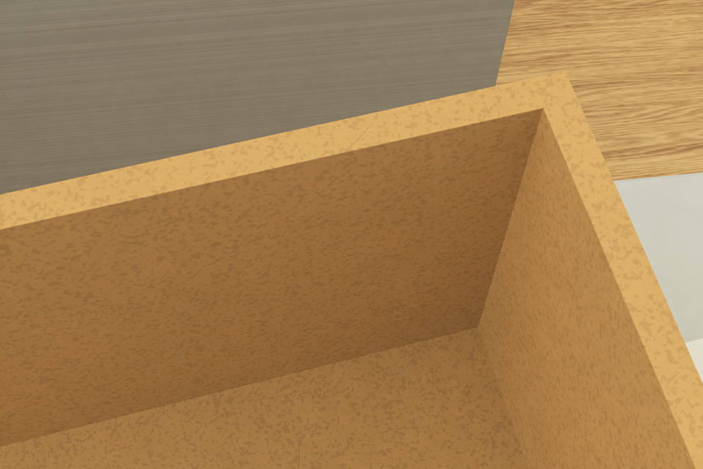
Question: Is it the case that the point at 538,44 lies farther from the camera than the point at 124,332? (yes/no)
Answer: Yes

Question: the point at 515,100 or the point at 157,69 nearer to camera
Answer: The point at 515,100 is nearer.

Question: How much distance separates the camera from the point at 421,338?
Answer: The point at 421,338 sits about 0.355 m away.

